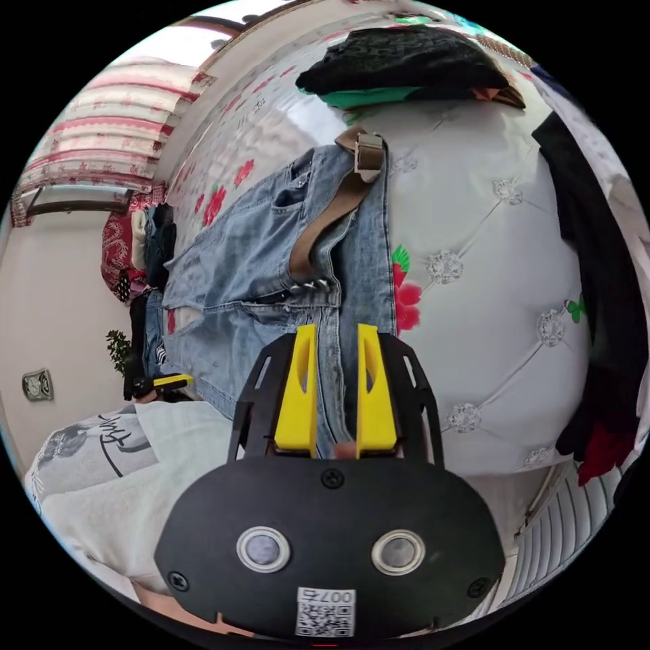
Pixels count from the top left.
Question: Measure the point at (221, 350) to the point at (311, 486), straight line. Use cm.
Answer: approx. 45.7 centimeters

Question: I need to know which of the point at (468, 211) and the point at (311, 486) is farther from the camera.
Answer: the point at (468, 211)

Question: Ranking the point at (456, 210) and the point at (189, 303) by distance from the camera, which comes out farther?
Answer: the point at (189, 303)

